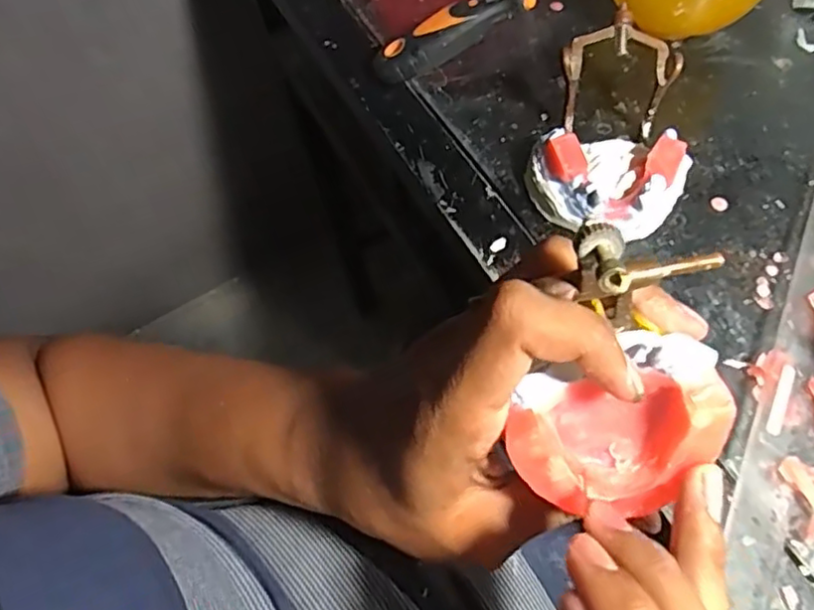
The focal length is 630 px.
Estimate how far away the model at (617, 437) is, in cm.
21.2
